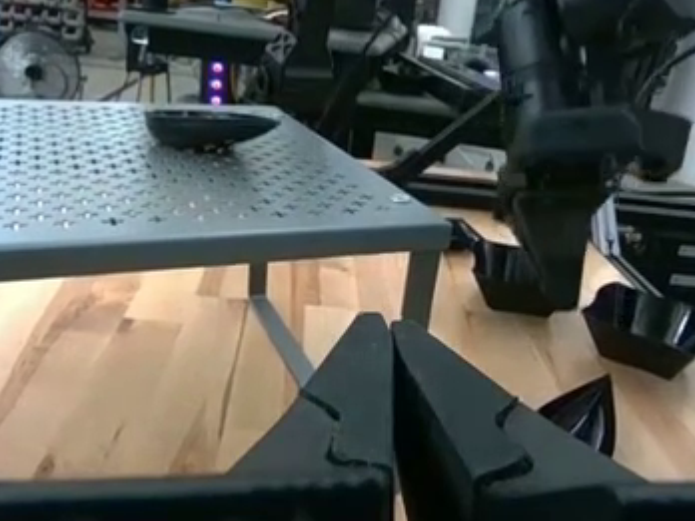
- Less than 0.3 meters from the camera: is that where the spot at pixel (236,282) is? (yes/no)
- no
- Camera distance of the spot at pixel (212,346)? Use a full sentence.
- From the viewpoint of this photo, the spot at pixel (212,346) is 0.447 meters away.
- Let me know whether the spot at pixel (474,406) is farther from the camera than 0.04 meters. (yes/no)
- yes
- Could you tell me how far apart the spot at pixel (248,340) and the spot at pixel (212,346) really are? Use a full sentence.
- The distance from the spot at pixel (248,340) to the spot at pixel (212,346) is 0.027 meters.
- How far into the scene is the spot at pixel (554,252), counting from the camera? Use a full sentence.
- Looking through the camera, the spot at pixel (554,252) is about 0.400 meters away.
